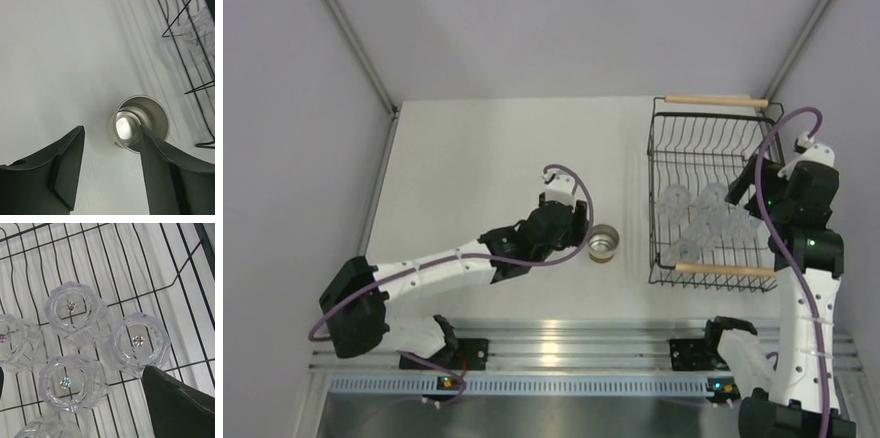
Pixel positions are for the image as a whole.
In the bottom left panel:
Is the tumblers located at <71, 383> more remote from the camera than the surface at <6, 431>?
no
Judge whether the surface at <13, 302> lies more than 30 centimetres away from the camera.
yes
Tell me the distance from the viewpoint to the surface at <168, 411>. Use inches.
4.3 inches
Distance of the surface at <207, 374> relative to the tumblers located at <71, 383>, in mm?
202 millimetres
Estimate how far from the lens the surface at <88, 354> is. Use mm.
390 millimetres
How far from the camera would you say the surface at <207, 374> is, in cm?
37.1 centimetres
